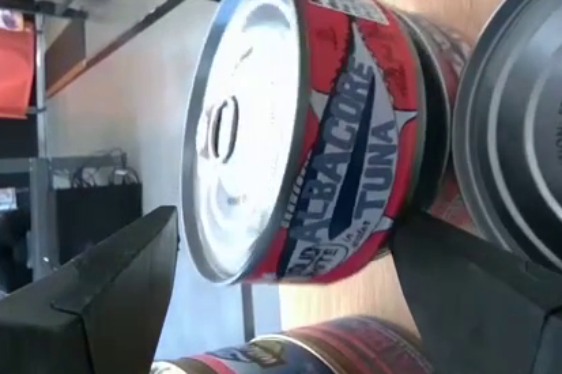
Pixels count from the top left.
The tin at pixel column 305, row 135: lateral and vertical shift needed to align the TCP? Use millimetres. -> right: 1, up: 28
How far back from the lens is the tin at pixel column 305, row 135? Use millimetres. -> 90
